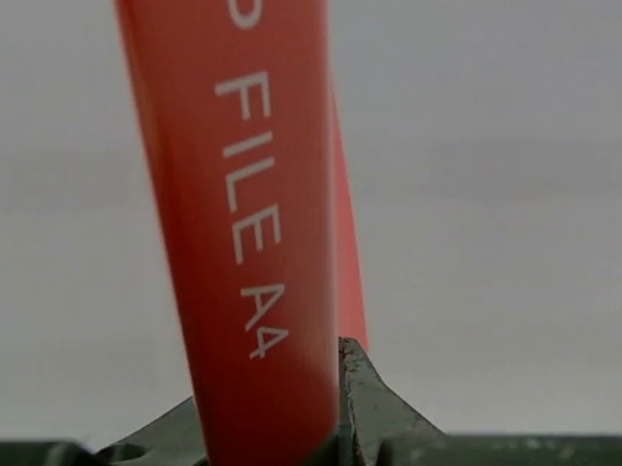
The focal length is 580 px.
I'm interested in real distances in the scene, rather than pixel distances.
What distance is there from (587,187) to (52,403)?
21.97 inches

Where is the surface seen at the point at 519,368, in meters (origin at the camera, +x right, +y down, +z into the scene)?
(0.220, 0.142, 0.590)

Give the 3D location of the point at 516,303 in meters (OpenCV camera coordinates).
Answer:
(0.204, 0.070, 0.561)

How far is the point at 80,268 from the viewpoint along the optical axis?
53.2 cm

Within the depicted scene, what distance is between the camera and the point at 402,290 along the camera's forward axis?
0.55 meters

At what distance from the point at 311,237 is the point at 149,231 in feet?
1.56

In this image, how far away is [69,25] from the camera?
460 mm

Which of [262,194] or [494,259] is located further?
[494,259]

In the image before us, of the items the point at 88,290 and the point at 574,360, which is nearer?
the point at 88,290

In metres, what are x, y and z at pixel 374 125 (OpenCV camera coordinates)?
(0.052, -0.087, 0.481)

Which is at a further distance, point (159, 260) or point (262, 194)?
point (159, 260)

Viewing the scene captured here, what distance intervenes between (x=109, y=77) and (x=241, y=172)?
45.5cm

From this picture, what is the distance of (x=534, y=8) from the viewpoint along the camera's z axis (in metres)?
0.45

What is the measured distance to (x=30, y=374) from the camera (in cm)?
56.8

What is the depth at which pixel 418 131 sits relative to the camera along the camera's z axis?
1.587 ft

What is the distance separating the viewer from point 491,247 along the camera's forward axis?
0.53 metres

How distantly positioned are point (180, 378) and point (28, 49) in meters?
0.32

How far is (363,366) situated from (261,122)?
0.218ft

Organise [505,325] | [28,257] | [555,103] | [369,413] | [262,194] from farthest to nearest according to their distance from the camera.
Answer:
[505,325] > [28,257] > [555,103] > [369,413] > [262,194]

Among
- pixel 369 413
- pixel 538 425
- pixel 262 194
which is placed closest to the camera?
pixel 262 194

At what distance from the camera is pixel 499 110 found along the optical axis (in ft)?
1.57

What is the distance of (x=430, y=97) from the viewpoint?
18.63 inches

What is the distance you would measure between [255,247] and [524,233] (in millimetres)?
501
